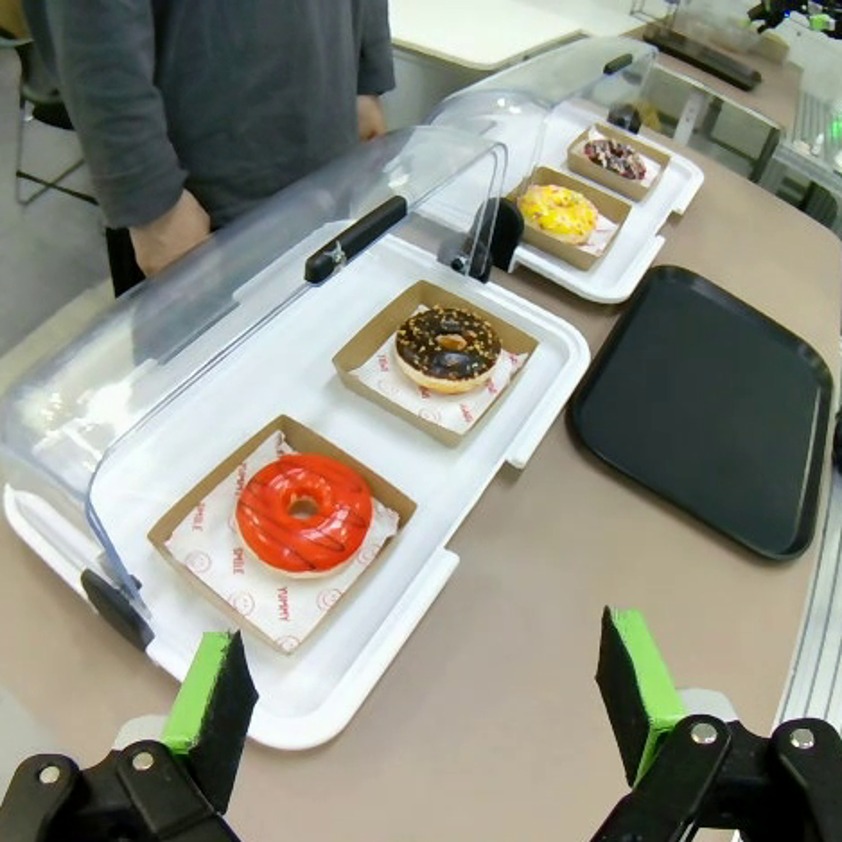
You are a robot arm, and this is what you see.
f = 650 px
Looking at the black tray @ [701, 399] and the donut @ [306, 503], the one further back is the black tray.
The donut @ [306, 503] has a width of 9cm.
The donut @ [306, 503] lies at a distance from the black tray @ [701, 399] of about 41cm.
